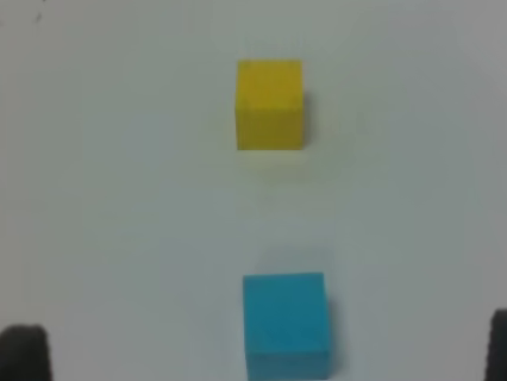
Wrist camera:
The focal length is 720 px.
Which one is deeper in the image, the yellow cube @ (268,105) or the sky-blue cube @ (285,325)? The yellow cube is the more distant one.
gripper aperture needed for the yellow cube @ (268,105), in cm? Close to 4.0 cm.
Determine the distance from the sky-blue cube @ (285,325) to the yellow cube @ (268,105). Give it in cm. The distance is about 14.0 cm.
